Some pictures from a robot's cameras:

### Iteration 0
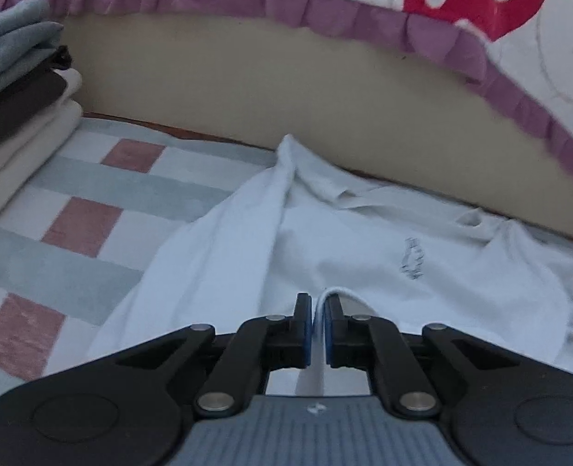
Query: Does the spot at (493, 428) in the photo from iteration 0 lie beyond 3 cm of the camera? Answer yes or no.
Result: yes
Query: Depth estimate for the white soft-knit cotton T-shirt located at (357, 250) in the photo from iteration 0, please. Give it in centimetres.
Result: 36.1

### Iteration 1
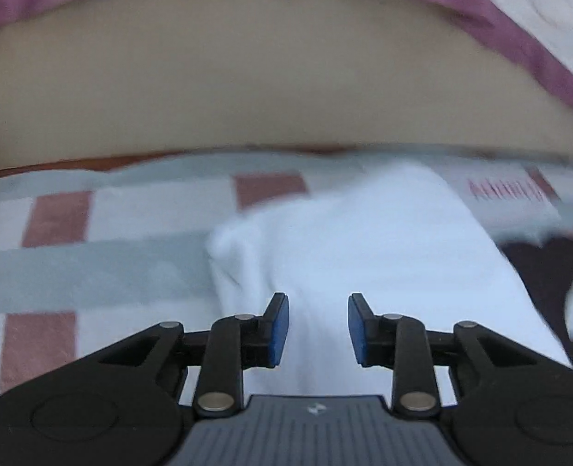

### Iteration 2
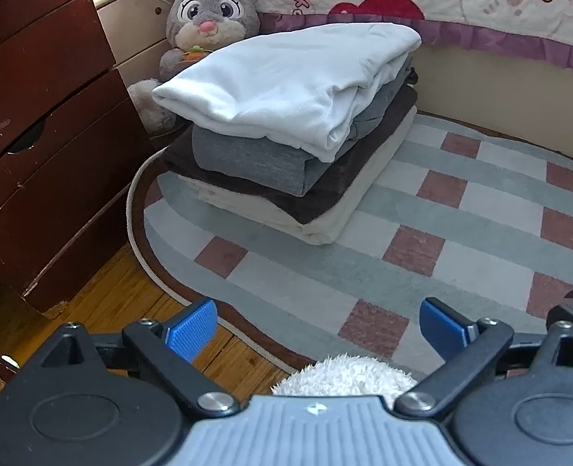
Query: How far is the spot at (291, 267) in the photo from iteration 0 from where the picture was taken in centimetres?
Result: 33.9
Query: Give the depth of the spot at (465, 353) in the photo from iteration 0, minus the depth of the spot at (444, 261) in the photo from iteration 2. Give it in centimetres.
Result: -36.5
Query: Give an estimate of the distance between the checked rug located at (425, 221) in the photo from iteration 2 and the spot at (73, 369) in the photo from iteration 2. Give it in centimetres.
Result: 51.0
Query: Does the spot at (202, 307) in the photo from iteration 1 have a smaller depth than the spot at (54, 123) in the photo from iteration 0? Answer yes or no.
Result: yes
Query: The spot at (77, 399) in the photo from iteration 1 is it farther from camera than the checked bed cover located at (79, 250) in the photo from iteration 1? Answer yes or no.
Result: no
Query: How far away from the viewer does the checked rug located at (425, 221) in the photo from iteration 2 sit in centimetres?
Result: 50.0
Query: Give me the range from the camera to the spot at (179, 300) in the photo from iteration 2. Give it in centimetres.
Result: 49.0
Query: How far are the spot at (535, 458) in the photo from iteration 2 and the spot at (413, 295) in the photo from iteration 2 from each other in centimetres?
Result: 40.3
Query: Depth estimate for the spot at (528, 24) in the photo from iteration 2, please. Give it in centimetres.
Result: 37.4
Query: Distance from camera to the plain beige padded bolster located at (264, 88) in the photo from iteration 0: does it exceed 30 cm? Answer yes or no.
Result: yes
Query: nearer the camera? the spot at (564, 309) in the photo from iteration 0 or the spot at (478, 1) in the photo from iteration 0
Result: spot at (478, 1) in the photo from iteration 0
